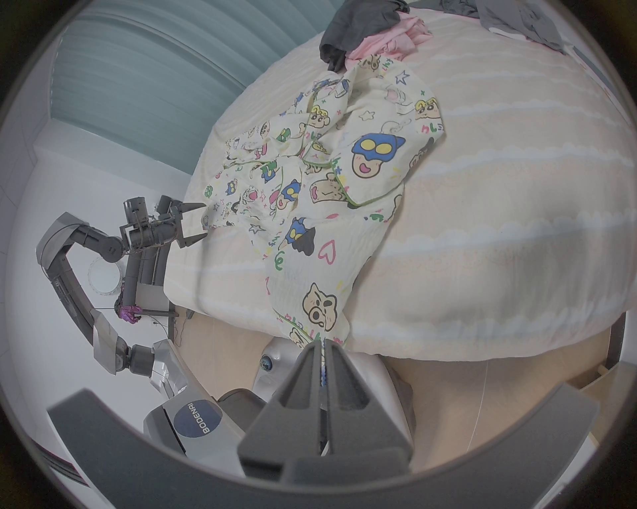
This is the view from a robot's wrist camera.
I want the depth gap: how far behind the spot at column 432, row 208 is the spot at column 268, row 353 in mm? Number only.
289
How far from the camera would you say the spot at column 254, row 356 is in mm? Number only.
828
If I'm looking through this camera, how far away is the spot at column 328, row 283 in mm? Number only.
163
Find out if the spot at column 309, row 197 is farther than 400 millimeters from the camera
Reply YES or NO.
NO
